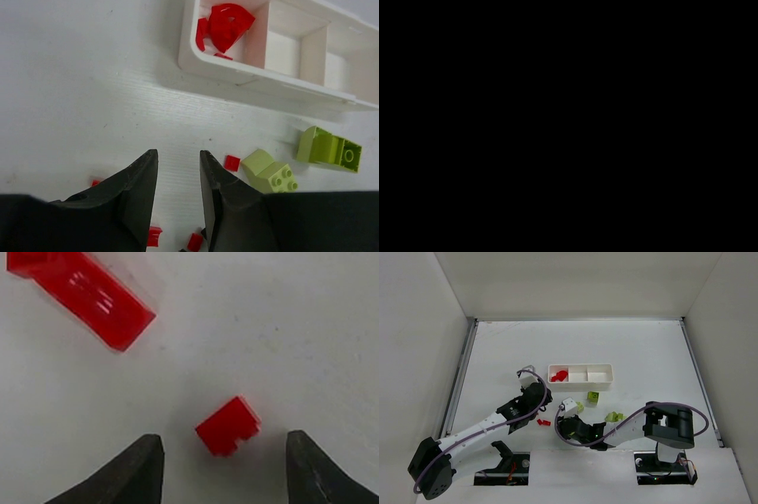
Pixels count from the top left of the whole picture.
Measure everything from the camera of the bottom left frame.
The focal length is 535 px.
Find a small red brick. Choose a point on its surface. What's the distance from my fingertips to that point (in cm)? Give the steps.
Where the fingertips would meet: pixel (223, 445), depth ≈ 14.9 cm
Small red brick: pixel (228, 427), depth ≈ 15.3 cm
Forward = object depth - fingertip depth = 15.3 - 14.9 = 0.4 cm
Right of the fingertips ≈ 0.1 cm
Down from the fingertips ≈ -0.4 cm
Total distance = √(forward² + right² + down²) = √(0.4² + 0.1² + (-0.4)²) = 0.6 cm
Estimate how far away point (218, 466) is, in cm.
15.7
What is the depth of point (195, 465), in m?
0.158
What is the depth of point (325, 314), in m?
0.154
